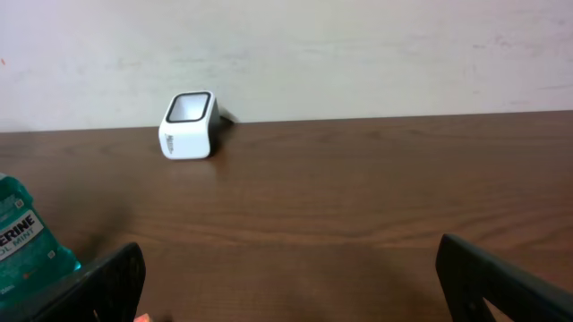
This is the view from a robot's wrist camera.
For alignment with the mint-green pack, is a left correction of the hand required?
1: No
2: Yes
2
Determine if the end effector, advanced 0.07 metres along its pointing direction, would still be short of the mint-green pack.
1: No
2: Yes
2
